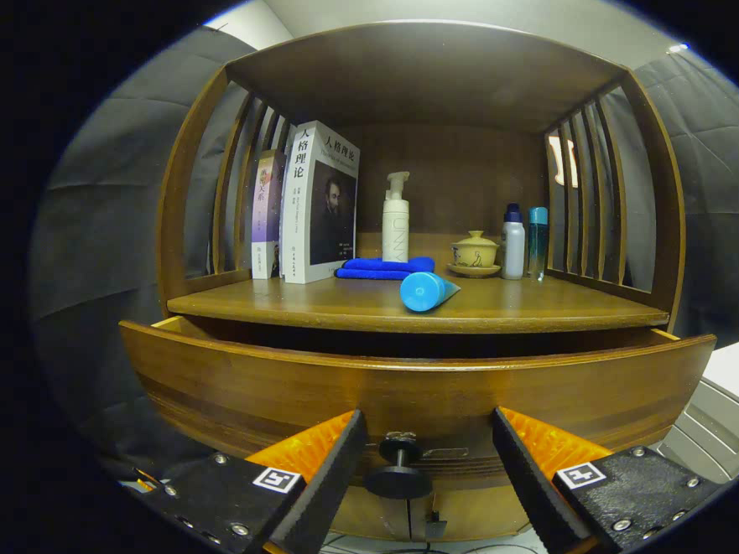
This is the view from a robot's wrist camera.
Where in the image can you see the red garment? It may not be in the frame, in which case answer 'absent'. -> absent
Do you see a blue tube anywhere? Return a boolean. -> True
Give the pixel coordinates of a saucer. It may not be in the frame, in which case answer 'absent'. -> <475, 272>
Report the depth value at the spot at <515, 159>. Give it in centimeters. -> Approx. 47.6 cm.
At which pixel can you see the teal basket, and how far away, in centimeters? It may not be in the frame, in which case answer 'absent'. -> absent
